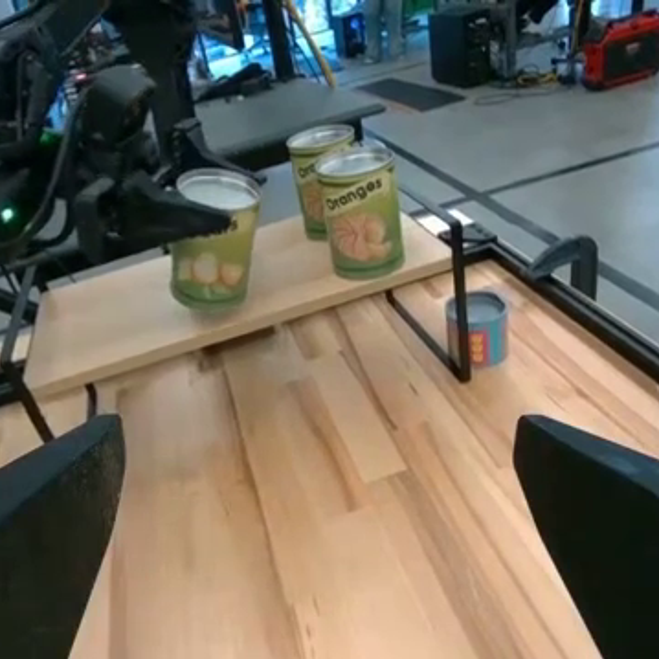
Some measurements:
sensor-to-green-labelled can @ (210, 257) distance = 50.3 centimeters
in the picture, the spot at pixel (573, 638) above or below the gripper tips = Below
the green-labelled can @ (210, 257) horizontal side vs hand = Left
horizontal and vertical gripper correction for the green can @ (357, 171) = Right by 5.8 centimeters, up by 1.0 centimeters
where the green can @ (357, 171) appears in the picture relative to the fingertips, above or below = Above
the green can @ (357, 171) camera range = 48.9 centimeters
